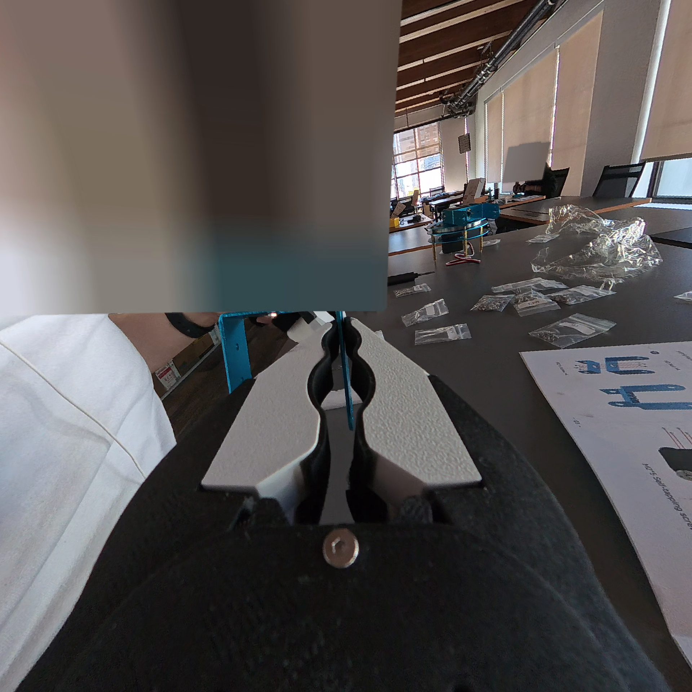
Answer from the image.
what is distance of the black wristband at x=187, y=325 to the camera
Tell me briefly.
32.2 centimeters or so.

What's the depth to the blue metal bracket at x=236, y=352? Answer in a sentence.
That's 14.7 centimeters.

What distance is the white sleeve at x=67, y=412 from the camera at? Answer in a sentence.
The white sleeve at x=67, y=412 sits about 18.9 centimeters away.

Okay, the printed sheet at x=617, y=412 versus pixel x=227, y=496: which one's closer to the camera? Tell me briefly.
pixel x=227, y=496

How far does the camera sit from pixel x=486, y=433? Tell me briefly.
Roughly 7.6 centimeters from the viewpoint.

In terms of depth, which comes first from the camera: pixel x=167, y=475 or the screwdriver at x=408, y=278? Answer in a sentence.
Pixel x=167, y=475 sits closer.

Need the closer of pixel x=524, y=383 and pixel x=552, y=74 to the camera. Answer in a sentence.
That's pixel x=524, y=383.

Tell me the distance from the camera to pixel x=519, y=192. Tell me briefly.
Roughly 407.3 centimeters.

